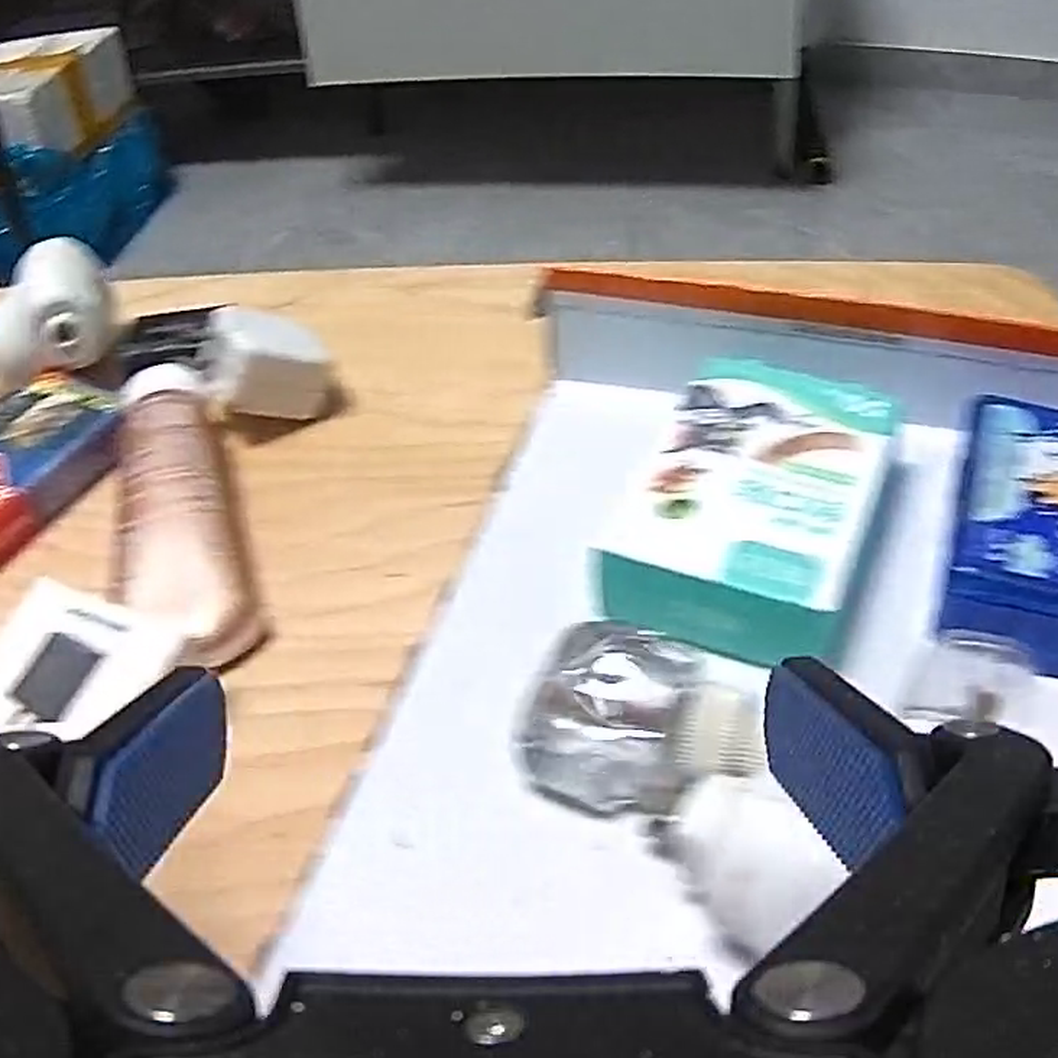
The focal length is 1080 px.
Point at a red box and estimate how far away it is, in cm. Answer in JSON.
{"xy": [10, 470], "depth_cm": 38.4}
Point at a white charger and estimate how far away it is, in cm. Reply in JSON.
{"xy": [275, 367], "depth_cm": 40.0}
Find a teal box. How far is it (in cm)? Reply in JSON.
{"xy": [742, 513], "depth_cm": 30.7}
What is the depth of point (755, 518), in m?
0.305
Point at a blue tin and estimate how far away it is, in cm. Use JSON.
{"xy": [1039, 529], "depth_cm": 28.5}
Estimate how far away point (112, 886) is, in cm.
6.7
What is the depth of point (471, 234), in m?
1.367
